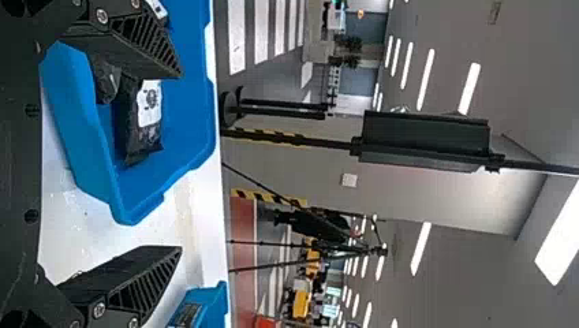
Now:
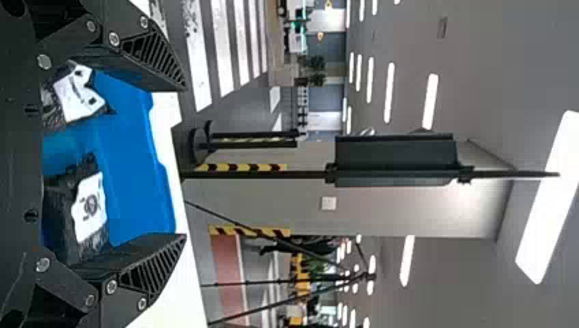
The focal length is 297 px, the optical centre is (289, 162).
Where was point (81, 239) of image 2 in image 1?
[144, 122]
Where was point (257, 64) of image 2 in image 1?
[293, 37]
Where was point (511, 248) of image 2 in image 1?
[532, 248]
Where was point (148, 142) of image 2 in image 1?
[203, 55]
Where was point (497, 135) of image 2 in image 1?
[536, 132]
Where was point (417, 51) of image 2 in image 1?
[461, 37]
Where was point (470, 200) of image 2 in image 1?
[495, 193]
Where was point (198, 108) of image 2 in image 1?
[232, 72]
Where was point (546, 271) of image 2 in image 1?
[566, 272]
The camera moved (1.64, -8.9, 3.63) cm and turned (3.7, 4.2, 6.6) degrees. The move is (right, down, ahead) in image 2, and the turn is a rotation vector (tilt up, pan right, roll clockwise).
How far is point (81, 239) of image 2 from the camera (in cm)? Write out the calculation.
Same point in image 1: (144, 122)
Lens distortion: small
Corrected for the turn = (144, 122) rotated by (-3.7, -4.2, -6.6) degrees = (114, 159)
Disparity in y = 159 - 239 = -80 px
Pixels from centre = 159 - 162 = -3 px
Depth = (focal length · move down - pixels from centre · move ahead) / disparity = (297 · (-8.9) - (-3) · 3.63) / (-80) = (-2643.3 - (-10.89)) / (-80) = -2632.41 / (-80) = 32.9 cm
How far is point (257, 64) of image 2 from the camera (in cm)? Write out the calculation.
Same point in image 1: (293, 37)
Lens distortion: small
Corrected for the turn = (293, 37) rotated by (-3.7, -4.2, -6.6) degrees = (258, 60)
Disparity in y = 60 - 64 = -4 px, too small to triangulate
Depth by eye ≈ 510.7 cm
